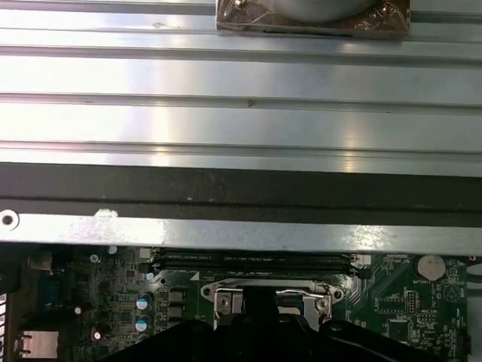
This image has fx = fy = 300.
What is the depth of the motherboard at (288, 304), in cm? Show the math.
Physical span ≈ 30.4 cm
Edges: (38, 304), (466, 304)
Span in the image = 466 − 38 = 428 px
Depth = focal length × physical span / span in the image = 300 × 30.4 / 428 = 21.3 cm
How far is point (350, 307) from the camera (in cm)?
21.5
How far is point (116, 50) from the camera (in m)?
0.248
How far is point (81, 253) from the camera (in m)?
0.214
